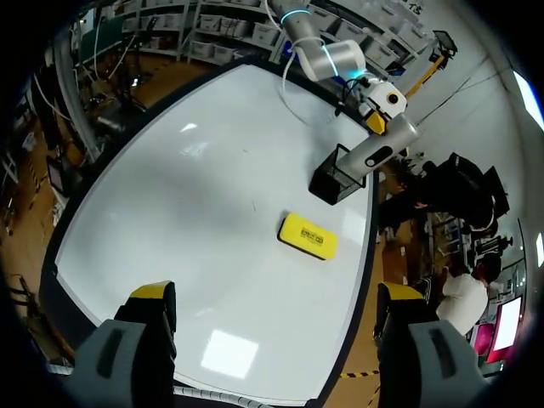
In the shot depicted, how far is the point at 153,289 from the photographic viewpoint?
0.231 ft

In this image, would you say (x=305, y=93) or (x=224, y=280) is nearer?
(x=224, y=280)

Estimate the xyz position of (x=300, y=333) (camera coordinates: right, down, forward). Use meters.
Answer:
(0.042, 0.219, 0.255)

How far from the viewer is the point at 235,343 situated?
21.7cm

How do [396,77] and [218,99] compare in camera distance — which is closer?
[218,99]

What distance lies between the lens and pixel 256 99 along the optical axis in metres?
0.450

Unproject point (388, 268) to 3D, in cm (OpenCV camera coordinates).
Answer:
(101.1, 54.5, 133.2)

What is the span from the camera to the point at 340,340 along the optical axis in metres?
0.270

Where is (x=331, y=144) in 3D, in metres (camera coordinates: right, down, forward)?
(0.161, -0.185, 0.479)

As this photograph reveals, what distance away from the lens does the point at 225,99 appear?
409mm

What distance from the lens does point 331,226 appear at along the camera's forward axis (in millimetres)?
363

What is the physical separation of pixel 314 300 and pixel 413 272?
2.017 meters

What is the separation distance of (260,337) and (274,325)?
31 millimetres

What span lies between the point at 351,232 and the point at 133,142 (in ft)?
1.728

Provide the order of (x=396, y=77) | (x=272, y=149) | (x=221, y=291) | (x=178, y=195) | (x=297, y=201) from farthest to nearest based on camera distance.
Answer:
1. (x=396, y=77)
2. (x=272, y=149)
3. (x=297, y=201)
4. (x=178, y=195)
5. (x=221, y=291)

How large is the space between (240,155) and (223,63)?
2125 mm

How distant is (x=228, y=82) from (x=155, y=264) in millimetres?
528

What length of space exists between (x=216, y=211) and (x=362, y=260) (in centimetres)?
32.4

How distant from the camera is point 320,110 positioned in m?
0.542

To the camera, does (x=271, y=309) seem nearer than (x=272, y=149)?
Yes

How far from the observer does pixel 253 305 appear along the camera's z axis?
0.253m

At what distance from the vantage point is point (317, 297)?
0.961 feet

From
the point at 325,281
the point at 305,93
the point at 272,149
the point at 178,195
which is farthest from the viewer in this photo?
the point at 305,93
